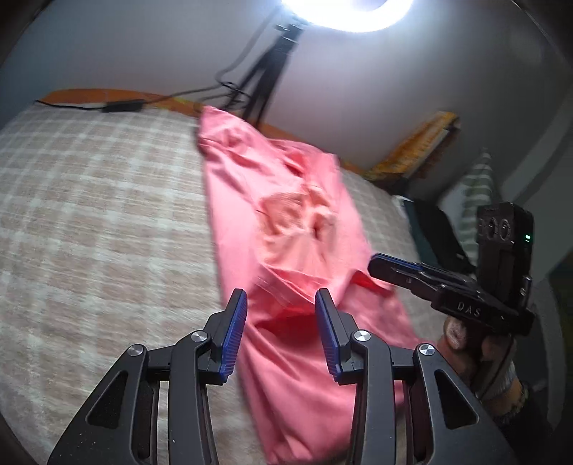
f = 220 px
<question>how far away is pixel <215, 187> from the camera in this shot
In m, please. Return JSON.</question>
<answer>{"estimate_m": 0.207}</answer>
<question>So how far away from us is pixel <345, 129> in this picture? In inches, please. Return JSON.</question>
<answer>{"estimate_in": 17.3}</answer>
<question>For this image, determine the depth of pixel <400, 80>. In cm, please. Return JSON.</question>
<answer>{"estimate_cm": 33.3}</answer>
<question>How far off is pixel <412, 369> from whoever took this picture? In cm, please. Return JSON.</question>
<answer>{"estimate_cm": 6.0}</answer>
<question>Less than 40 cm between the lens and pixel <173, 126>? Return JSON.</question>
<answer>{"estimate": true}</answer>
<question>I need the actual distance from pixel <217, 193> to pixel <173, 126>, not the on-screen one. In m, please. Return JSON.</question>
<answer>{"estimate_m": 0.144}</answer>
